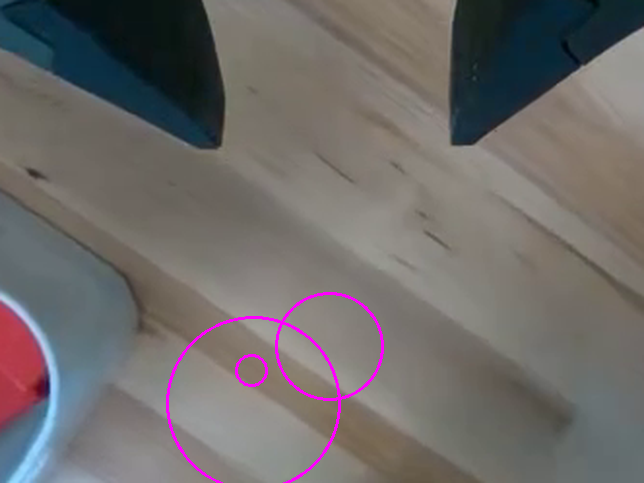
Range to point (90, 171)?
9.1 in.

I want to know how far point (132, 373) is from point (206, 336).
1.2 in.

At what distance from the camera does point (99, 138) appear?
9.1 in.

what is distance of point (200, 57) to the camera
3.8 in.

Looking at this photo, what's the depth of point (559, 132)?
8.6 in.

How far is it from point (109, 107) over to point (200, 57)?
5.8 in.

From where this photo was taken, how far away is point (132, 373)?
9.4 in.

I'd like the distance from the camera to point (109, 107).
9.0 in.

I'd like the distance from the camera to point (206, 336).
9.3 in.

